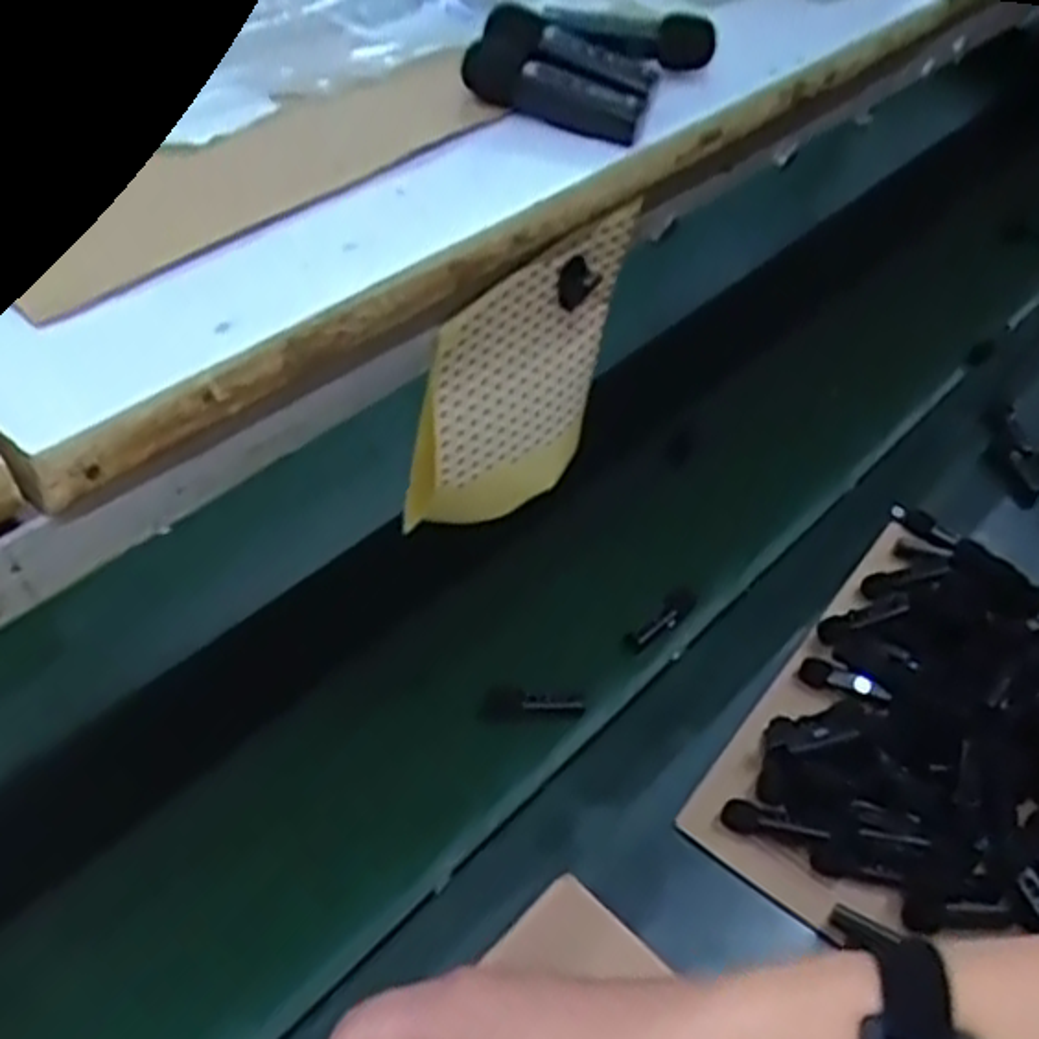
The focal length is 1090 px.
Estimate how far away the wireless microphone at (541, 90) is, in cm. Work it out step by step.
Edges: (464, 54), (635, 134)
Real size across the view ≈ 6.3 cm
Size in the image = √((635 - 464)² + (134 - 54)²) = 189 px
Depth = focal length · real size / size in the image = 1090 · 6.3 / 189 = 36.3 cm
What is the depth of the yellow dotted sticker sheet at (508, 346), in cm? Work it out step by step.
Edges: (640, 199), (403, 532)
Real size across the view ≈ 15.0 cm
Size in the image = √((640 - 403)² + (532 - 199)²) = 409 px
Depth = focal length · real size / size in the image = 1090 · 15.0 / 409 = 40.0 cm
